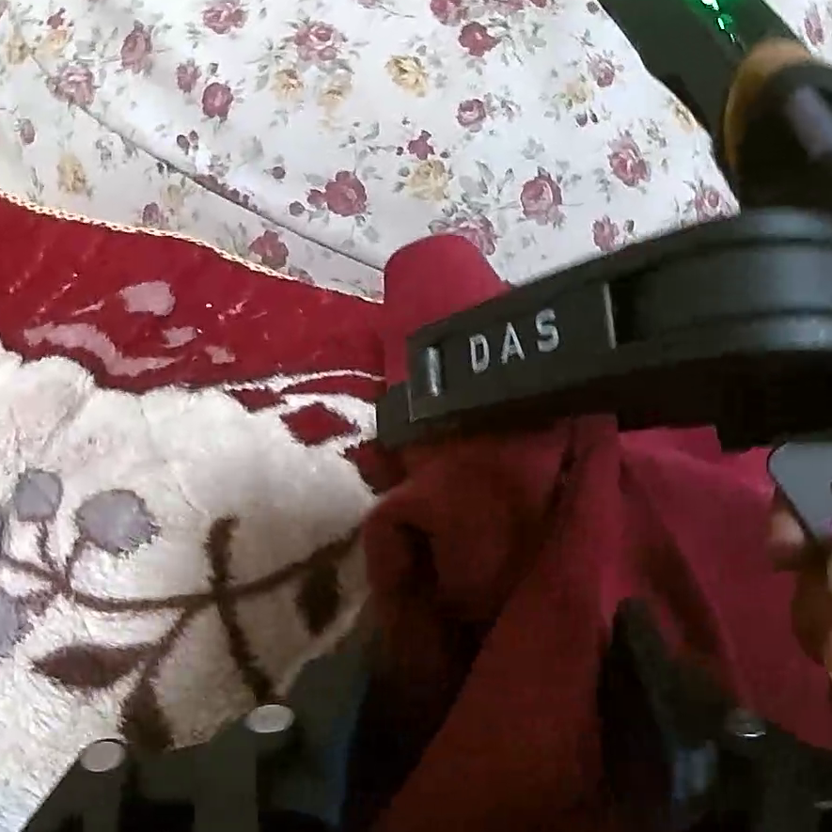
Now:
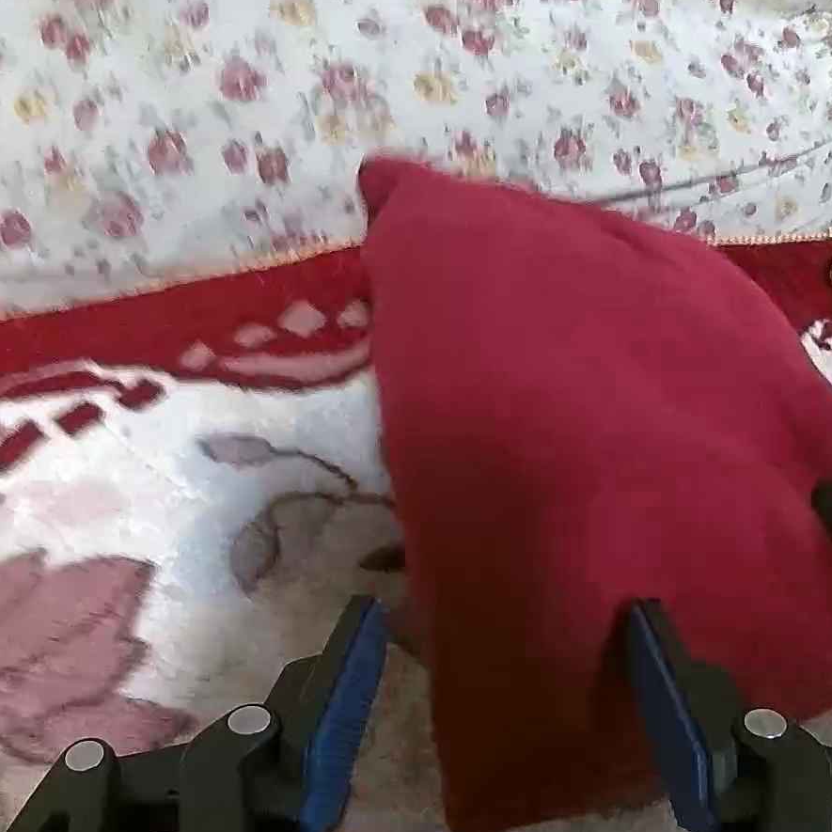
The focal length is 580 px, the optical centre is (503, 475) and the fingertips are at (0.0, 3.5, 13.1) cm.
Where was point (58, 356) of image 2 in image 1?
[372, 359]
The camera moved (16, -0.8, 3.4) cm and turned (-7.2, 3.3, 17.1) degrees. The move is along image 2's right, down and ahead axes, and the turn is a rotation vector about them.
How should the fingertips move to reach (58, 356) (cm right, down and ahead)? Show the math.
Same point in image 1: (372, 359)
Lens distortion: too large to triangulate
Estimated depth ≈ 22.5 cm
Right of the camera ≈ -22.5 cm
Down from the camera ≈ -6.0 cm
Offset = (right, down, depth) - fingertips = (-22.5, -6.0, 22.5) - (0.0, 3.5, 13.1) = (-22.5, -9.5, 9.4) cm
Would the fingertips close on that exact spot? no
